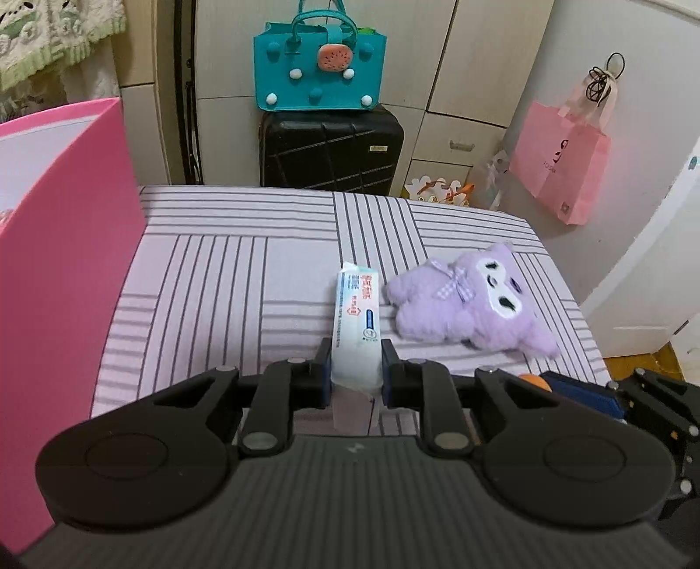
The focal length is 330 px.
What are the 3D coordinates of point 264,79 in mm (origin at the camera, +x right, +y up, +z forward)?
(-201, 429, 626)

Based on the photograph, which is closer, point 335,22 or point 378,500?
point 378,500

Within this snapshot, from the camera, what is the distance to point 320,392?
103mm

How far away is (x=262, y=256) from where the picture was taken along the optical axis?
23.0 cm

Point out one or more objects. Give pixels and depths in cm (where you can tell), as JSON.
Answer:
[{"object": "tissue pack", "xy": [357, 319], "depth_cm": 15.8}, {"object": "pink box", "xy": [65, 272]}, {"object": "striped worktop", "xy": [228, 272], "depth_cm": 21.5}]

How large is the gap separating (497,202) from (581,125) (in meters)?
0.451

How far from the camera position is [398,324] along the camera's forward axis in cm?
19.7

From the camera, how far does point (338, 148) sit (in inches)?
29.54

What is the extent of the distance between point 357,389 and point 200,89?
93.0 cm

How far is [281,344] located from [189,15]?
39.71 inches

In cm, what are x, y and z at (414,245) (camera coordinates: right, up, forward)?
(5.1, 2.1, 27.0)

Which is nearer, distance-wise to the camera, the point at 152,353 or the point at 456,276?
the point at 152,353

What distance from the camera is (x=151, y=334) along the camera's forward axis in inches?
6.72

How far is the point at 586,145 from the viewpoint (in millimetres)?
620

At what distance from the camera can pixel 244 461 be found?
0.050 m

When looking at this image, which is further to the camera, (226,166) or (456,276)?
(226,166)

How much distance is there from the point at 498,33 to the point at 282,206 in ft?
3.185

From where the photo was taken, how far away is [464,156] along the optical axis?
3.619 feet
